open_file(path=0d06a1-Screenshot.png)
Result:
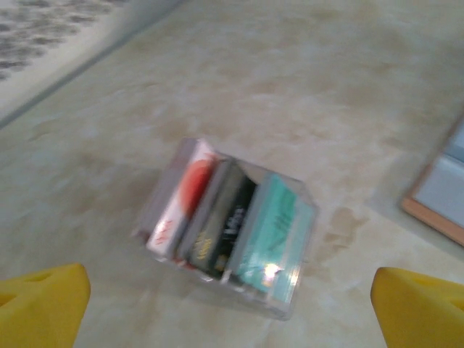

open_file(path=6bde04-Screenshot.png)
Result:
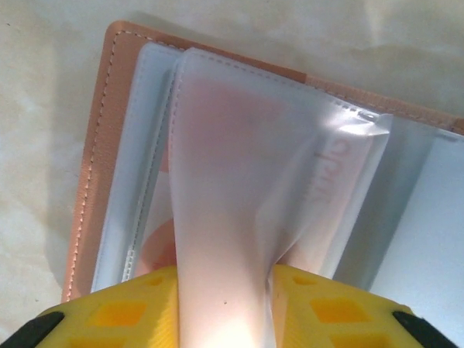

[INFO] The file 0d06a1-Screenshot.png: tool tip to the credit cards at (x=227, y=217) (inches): 5.3
